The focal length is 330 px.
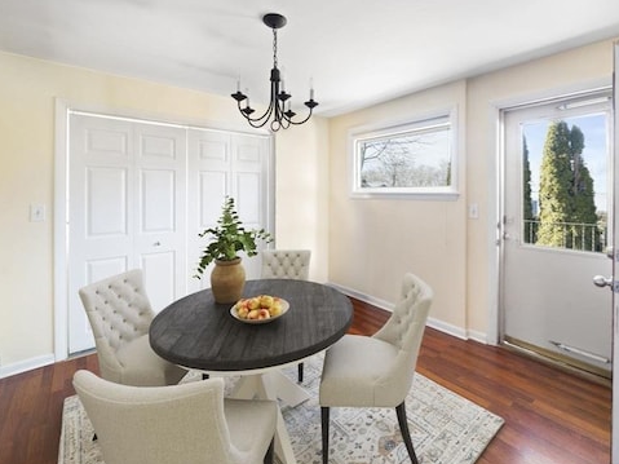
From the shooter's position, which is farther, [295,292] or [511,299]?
[511,299]

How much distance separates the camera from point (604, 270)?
2318 mm

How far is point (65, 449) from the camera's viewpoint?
1851 millimetres

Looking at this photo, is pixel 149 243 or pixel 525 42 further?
pixel 149 243

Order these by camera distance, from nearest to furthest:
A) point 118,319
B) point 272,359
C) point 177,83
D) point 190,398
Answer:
point 190,398 < point 272,359 < point 118,319 < point 177,83

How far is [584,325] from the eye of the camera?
2429 millimetres

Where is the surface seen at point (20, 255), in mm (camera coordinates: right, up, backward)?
(-2218, -173, -2658)

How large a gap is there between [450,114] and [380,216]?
4.40ft

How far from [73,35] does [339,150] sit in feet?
9.59

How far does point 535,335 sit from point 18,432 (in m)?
3.63

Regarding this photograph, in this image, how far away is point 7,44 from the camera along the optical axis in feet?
7.84

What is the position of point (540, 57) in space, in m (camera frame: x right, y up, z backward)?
(1.79, 1.35, -2.43)

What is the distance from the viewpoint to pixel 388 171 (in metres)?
3.86

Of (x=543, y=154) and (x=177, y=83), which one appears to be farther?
(x=177, y=83)

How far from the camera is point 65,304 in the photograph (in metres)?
2.86

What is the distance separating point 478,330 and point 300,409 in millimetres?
1835

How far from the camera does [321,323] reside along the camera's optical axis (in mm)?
1668

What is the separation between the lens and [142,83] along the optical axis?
3.07 metres

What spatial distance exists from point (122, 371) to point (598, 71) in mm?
3461

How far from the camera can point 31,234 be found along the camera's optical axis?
2.69 meters

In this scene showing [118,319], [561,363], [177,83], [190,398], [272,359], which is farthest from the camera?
[177,83]

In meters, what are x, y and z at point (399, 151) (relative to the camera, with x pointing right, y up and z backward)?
(1.05, 0.92, -3.73)

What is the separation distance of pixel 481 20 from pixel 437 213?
1.74 m
